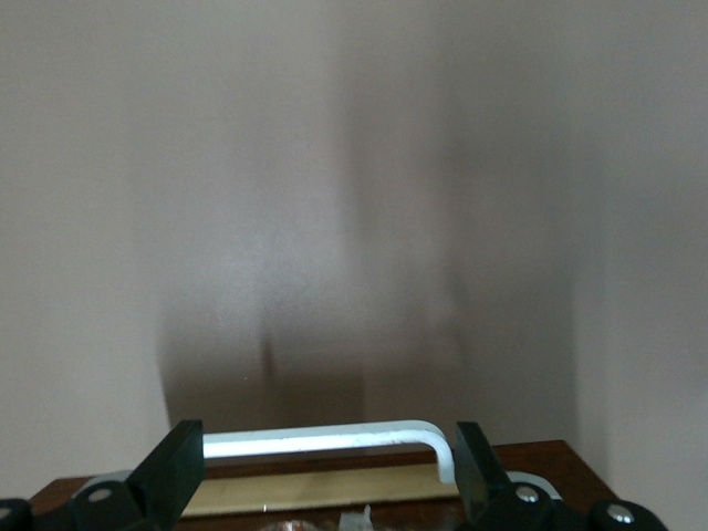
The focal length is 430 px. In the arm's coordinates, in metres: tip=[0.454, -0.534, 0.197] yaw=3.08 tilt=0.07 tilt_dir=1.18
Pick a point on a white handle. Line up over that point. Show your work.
White handle: pixel (399, 431)
Going straight down, the gripper lands at: (351, 306)
Gap right in the image ≈ 0.030 m
Gap up in the image ≈ -0.031 m
Image right, in the arm's axes = (cos(yaw), sin(yaw)) = (cos(3.08), sin(3.08)) = (-0.998, 0.062)
Image up, in the arm's axes = (-sin(yaw), cos(yaw)) = (-0.062, -0.998)
Move = gap right · image right + gap up · image up = 0.030 · (-0.998, 0.062) + (-0.031) · (-0.062, -0.998) = (-0.028, 0.033) m
Target = tip + move = (0.454, -0.534) + (-0.028, 0.033) = (0.426, -0.501) m
Length of the move = √((-0.028)² + 0.033²) = 0.043 m
Already lined up (within 0.02 m)? 0.043 ≥ 0.02, so no
